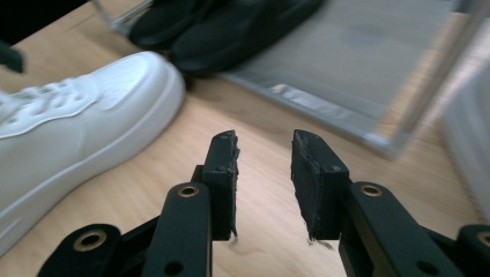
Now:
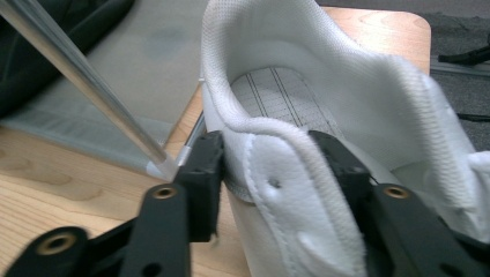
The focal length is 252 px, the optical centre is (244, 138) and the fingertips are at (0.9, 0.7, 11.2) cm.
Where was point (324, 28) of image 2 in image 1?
out of view
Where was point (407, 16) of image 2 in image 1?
out of view
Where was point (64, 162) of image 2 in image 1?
[275, 116]
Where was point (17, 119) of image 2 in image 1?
[235, 74]
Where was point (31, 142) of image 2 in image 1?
[244, 95]
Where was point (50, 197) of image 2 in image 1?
[265, 141]
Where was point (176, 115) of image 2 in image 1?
[388, 100]
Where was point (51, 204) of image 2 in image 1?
[266, 147]
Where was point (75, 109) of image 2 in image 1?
[285, 76]
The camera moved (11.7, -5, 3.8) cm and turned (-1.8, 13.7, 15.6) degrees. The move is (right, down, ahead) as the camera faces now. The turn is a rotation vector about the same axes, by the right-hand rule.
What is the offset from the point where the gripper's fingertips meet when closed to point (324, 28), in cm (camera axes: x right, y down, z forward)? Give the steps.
Match in image 1: out of view, so can't triangulate
Depth ≈ 13.9 cm
Right of the camera = (x - centre x) · depth / focal length = (324 - 244) · 13.9 / 252 = 4.4 cm
Down from the camera = (y - centre y) · depth / focal length = (28 - 138) · 13.9 / 252 = -6.1 cm
From the fingertips = (right, down, depth) - fingertips = (4.4, -6.1, 13.9) - (0.9, 0.7, 11.2) = (3.5, -6.8, 2.7) cm
If I closed now, would that point be between the fingertips? no
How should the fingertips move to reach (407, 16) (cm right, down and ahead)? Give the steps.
Match in image 1: out of view, so can't triangulate
Depth ≈ 23.4 cm
Right of the camera ≈ 15.3 cm
Down from the camera ≈ -11.4 cm
From the fingertips = (right, down, depth) - fingertips = (15.3, -11.4, 23.4) - (0.9, 0.7, 11.2) = (14.4, -12.1, 12.2) cm
If I closed now, would that point be between the fingertips? no
